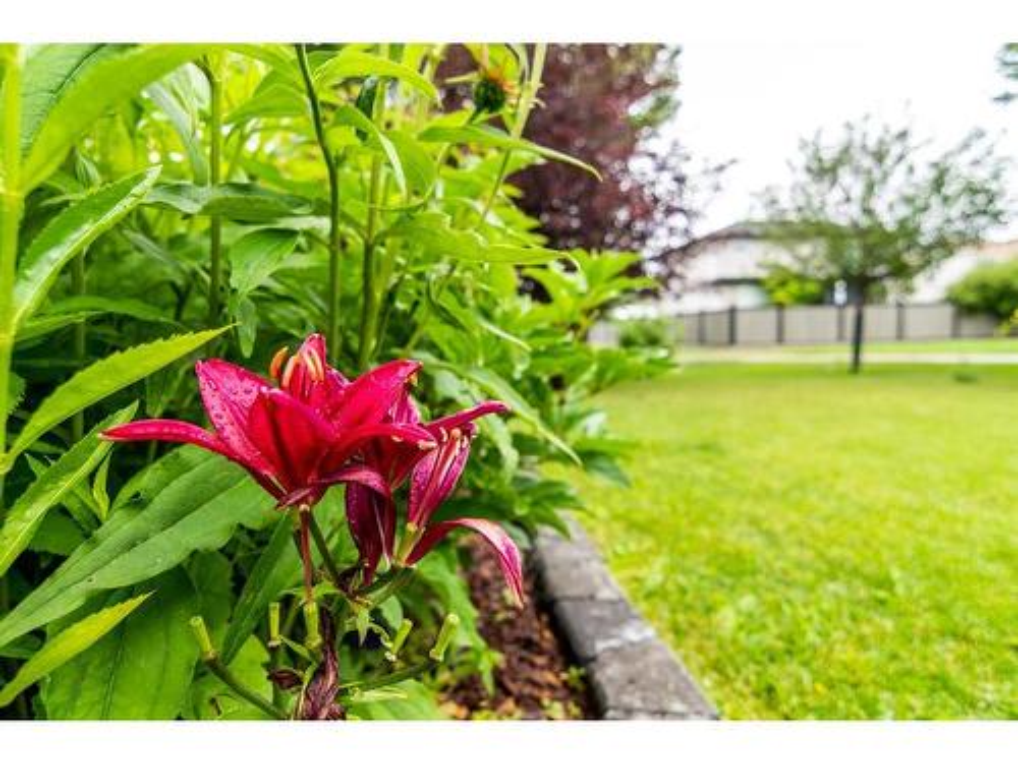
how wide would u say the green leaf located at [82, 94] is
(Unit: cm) 3.5
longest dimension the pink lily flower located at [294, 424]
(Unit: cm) 13.9
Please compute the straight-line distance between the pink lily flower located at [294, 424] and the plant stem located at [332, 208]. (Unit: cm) 17.2
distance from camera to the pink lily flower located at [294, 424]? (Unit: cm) 51.6
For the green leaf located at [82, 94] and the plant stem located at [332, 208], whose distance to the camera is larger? plant stem
